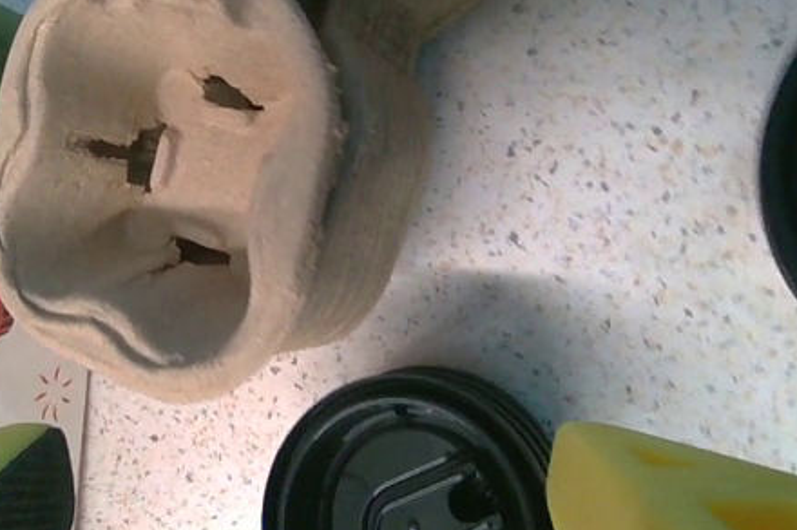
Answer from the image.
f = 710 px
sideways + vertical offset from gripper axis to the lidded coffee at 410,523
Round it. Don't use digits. three centimetres to the right, twelve centimetres down
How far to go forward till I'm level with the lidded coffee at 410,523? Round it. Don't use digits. eight centimetres
